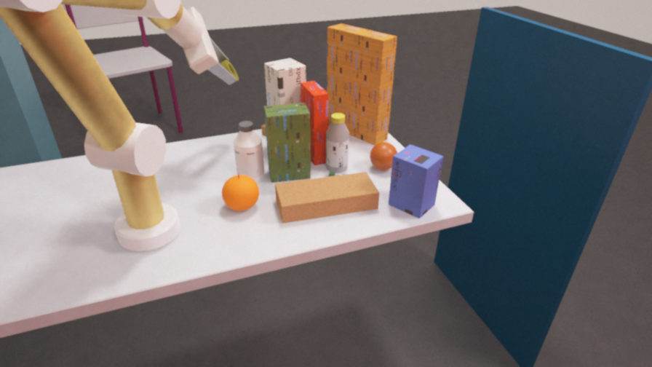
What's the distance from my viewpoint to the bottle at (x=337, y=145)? Approximately 100 cm.
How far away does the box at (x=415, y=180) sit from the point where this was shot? About 86 cm from the camera.
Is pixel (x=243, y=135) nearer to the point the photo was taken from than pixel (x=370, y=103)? Yes
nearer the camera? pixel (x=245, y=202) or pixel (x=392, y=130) Pixel (x=245, y=202).
